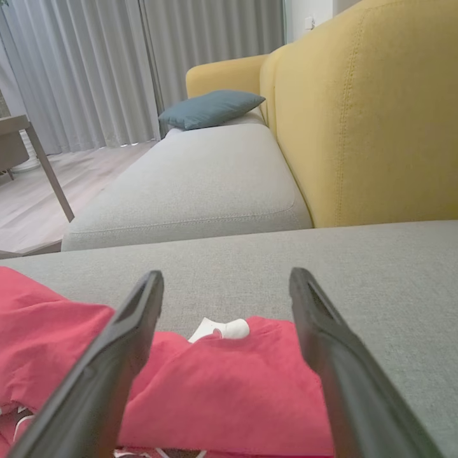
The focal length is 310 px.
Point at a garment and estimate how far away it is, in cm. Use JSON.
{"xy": [225, 396], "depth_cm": 18.0}
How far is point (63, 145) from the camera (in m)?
3.860
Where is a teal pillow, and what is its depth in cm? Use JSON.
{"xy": [211, 109], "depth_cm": 164.3}
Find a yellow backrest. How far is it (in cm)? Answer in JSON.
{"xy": [397, 91], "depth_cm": 45.7}
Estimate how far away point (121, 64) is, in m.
3.380
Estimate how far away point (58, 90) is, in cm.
353.3
